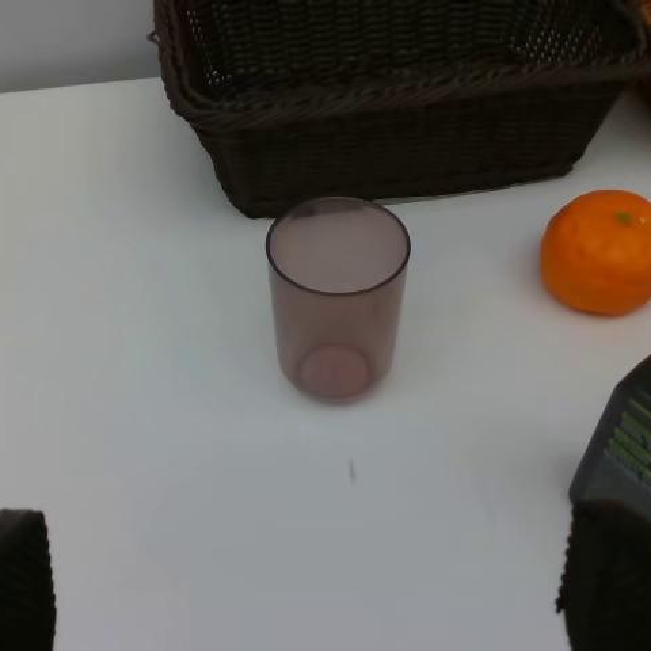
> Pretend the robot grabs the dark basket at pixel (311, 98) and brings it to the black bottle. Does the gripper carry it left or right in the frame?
right
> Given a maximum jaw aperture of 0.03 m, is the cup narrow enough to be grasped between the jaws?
no
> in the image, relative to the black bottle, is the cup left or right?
left
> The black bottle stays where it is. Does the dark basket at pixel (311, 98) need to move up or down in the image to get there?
down
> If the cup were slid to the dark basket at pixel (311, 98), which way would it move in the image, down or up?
up
